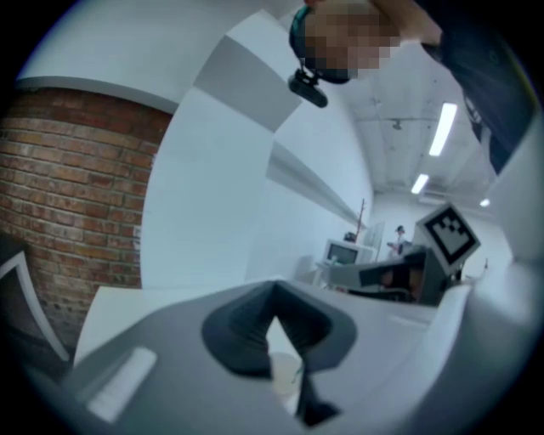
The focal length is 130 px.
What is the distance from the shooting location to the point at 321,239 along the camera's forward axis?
1502 millimetres

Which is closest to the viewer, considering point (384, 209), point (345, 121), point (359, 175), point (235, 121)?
point (235, 121)

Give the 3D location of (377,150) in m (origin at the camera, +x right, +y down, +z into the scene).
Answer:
(2.383, -1.501, 2.245)

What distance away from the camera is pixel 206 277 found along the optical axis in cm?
42.8

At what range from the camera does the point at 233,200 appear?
1.533 feet

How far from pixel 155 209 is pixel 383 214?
19.220ft

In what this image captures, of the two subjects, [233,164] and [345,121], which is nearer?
[233,164]

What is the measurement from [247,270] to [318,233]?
0.936m

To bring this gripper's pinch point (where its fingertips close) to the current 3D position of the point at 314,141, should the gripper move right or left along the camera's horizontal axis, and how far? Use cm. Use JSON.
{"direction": "right", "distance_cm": 30.2}

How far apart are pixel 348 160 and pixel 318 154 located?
0.871m

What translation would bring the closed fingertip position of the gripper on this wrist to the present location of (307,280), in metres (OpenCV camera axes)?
(0.410, 0.729, 1.328)

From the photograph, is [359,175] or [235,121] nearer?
[235,121]

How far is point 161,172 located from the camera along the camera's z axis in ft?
0.966

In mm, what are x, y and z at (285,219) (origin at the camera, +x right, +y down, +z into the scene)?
(93, 22, 964)

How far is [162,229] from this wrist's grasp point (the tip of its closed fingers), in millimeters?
400

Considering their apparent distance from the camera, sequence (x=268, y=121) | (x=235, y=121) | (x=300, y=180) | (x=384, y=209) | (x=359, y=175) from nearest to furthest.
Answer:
1. (x=235, y=121)
2. (x=268, y=121)
3. (x=300, y=180)
4. (x=359, y=175)
5. (x=384, y=209)

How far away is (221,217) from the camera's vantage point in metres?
0.445

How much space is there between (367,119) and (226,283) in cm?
288.2

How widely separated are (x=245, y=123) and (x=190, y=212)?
39.7 cm

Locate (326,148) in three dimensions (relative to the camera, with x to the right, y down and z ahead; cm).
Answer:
(46.7, -59.4, 98.7)

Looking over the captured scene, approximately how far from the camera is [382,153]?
2.266 metres

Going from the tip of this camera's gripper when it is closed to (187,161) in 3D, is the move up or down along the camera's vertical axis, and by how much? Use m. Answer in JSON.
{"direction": "up", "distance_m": 0.224}

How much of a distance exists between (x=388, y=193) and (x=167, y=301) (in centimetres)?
624.9

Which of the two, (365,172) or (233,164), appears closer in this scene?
(233,164)

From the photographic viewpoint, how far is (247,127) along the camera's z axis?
450mm

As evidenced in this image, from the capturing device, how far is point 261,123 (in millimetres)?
482

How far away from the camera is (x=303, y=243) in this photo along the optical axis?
47.37 inches
